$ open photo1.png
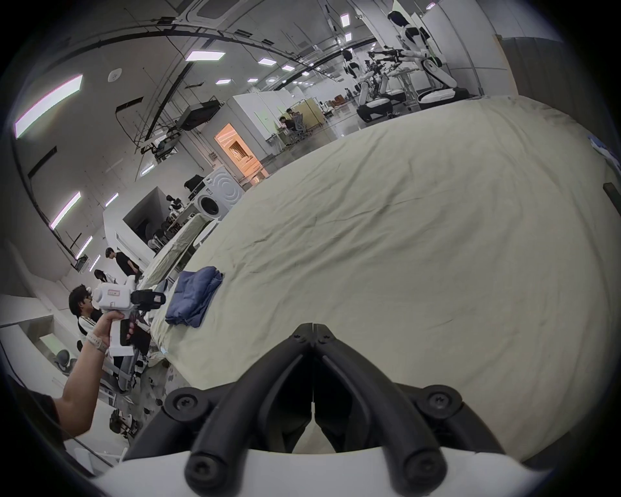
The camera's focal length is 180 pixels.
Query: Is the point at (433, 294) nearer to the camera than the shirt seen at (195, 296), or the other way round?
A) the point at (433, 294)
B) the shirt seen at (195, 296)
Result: A) the point at (433, 294)
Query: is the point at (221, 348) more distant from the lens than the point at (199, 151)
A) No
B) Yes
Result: A) No
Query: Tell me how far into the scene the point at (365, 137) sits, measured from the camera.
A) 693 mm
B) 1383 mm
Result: A) 693 mm
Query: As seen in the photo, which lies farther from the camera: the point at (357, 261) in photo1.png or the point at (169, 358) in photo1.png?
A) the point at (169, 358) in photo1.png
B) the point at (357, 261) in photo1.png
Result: A) the point at (169, 358) in photo1.png
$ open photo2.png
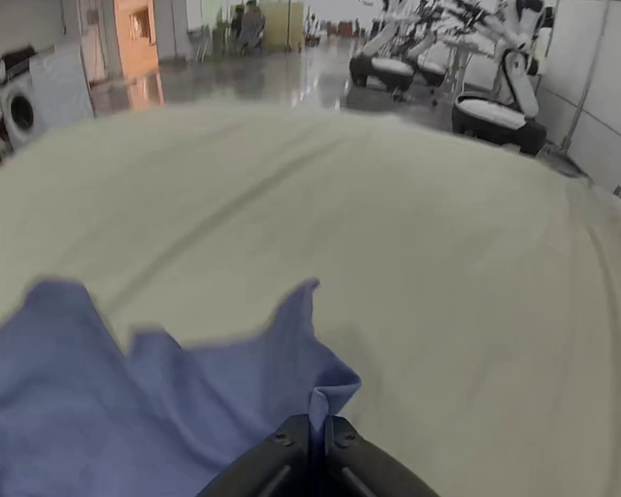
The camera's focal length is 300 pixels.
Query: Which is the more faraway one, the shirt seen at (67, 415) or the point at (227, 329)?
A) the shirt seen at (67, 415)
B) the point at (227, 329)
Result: B) the point at (227, 329)
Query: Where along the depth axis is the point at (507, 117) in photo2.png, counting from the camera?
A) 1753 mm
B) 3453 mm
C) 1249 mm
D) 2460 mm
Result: A) 1753 mm
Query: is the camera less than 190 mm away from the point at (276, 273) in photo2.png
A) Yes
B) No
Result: B) No
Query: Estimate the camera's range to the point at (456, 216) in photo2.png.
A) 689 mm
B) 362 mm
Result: B) 362 mm
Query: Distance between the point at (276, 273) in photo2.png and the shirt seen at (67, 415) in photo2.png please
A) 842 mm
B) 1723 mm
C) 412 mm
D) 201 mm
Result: D) 201 mm
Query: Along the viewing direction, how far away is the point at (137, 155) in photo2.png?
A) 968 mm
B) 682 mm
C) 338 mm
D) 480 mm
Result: D) 480 mm
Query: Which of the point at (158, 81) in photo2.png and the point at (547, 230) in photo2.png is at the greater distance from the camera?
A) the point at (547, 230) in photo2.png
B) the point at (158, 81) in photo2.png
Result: B) the point at (158, 81) in photo2.png
